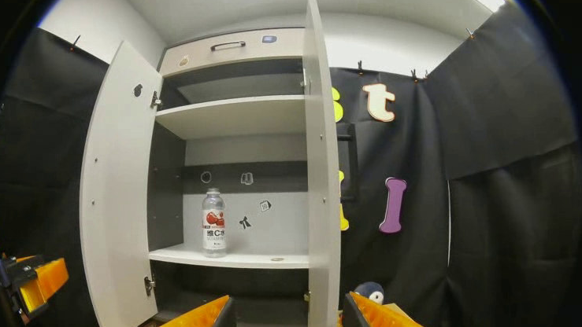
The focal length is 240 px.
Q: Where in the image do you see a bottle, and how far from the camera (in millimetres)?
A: (213,223), 555 millimeters
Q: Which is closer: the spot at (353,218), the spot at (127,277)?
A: spot at (127,277)
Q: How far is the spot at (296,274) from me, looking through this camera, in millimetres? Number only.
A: 733
